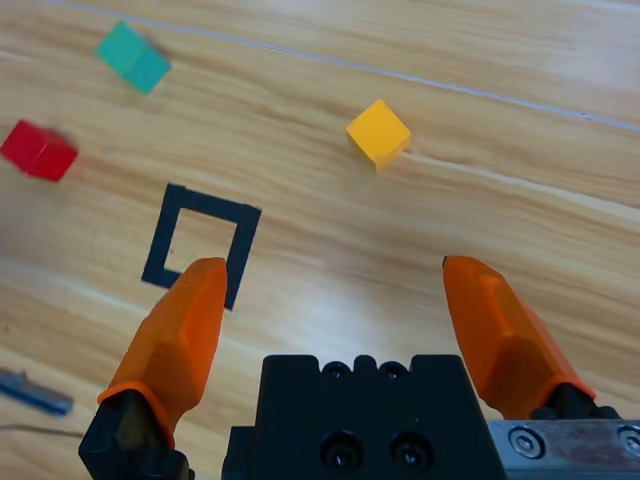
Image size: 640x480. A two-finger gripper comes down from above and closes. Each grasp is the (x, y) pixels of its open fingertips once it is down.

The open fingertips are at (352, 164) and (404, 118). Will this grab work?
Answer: Yes

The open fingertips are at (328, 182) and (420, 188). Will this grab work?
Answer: No

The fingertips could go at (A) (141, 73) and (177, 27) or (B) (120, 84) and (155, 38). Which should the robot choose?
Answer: B

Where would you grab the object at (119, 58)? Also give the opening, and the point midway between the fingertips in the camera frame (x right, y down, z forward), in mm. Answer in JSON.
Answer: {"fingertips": [[116, 82], [161, 40]], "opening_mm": 62, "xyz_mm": [-183, -188, 391]}

